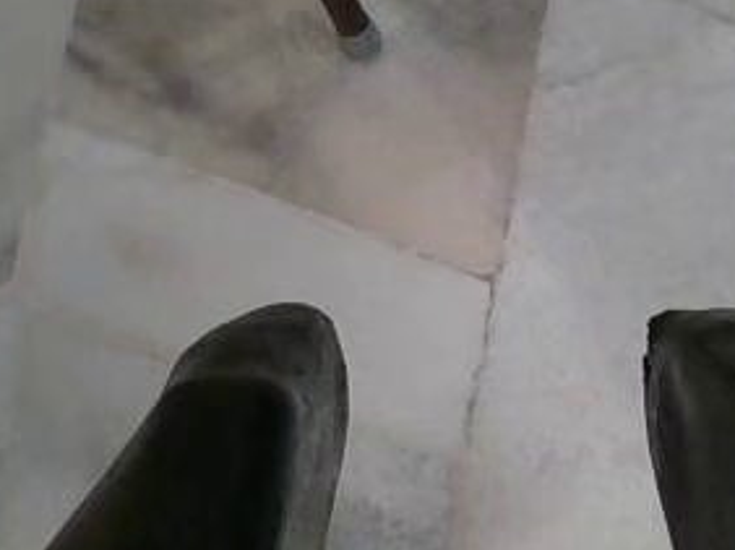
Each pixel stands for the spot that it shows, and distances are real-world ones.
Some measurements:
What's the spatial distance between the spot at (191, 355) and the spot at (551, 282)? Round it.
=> approximately 58 centimetres
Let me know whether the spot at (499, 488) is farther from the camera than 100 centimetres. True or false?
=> false
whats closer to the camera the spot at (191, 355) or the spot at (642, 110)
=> the spot at (191, 355)
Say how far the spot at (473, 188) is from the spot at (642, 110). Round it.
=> approximately 12 centimetres
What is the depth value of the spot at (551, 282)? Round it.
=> approximately 67 centimetres
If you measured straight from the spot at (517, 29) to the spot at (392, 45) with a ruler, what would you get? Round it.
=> approximately 8 centimetres
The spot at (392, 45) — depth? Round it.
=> approximately 69 centimetres
